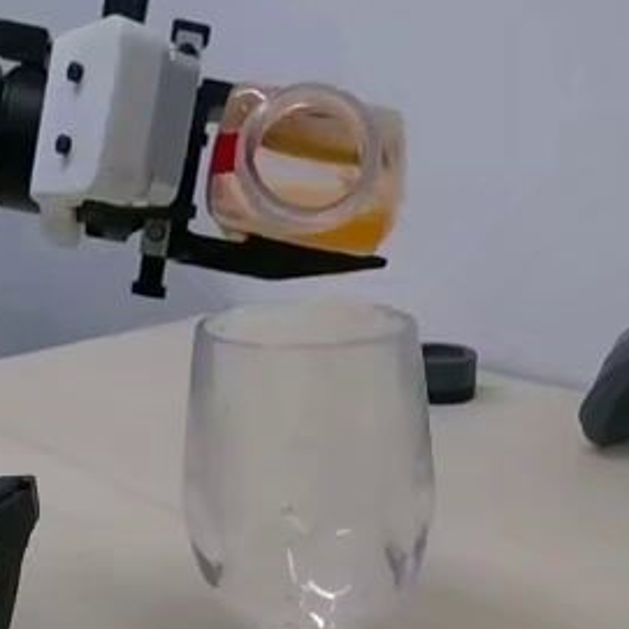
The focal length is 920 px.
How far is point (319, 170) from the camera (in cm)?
26.9
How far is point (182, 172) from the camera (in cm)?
27.0
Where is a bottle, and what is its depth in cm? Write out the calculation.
Location: (305, 161)
Edges: (214, 152), (403, 178)
Size in the image = √((403 − 214)² + (178 − 152)²) = 191 px
True size ≈ 5.6 cm
Depth = focal length × true size ÷ size in the image = 920 × 5.6 ÷ 191 = 27.0 cm
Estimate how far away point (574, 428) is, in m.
0.63
